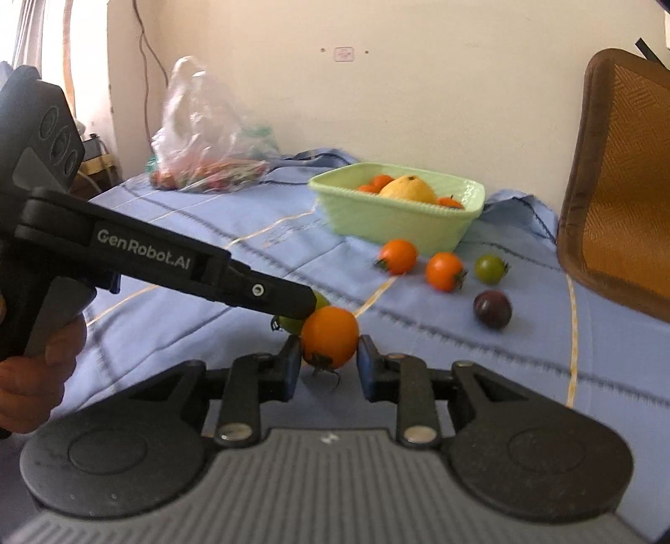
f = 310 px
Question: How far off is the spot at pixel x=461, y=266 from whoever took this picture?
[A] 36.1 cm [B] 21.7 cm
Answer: B

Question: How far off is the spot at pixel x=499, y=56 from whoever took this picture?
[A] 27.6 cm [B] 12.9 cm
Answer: A

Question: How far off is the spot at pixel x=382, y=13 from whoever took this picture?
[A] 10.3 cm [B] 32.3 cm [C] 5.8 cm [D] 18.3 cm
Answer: B

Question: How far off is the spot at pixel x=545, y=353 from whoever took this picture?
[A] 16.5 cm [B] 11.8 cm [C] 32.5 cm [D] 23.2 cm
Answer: A

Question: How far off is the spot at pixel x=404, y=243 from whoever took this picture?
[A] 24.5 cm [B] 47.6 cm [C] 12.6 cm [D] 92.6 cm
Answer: A

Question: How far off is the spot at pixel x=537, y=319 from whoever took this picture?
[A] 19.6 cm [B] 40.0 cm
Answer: A

